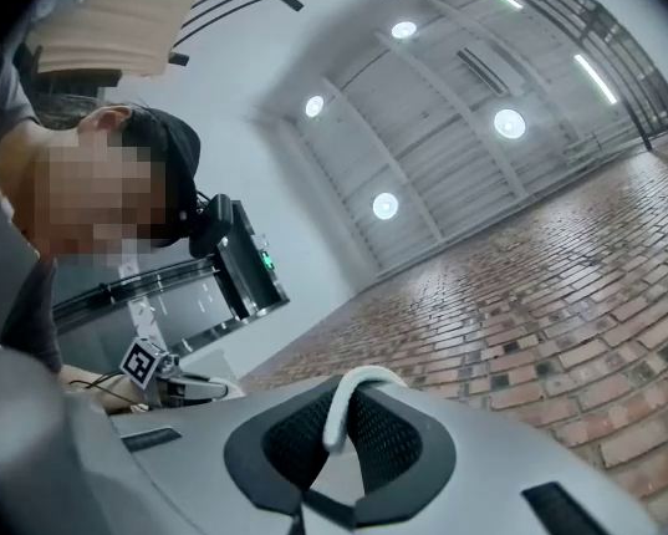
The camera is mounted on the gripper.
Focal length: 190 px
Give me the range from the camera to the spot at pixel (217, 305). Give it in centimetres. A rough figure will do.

Approx. 226 centimetres.

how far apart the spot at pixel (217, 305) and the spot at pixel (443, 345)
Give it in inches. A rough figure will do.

Approx. 102 inches.

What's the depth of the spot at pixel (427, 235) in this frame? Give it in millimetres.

Approx. 3758 millimetres.

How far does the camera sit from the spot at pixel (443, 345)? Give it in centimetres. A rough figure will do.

Approx. 59 centimetres.

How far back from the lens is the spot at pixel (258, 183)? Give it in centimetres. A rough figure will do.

Approx. 349 centimetres.

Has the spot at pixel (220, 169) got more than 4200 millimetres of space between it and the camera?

No.

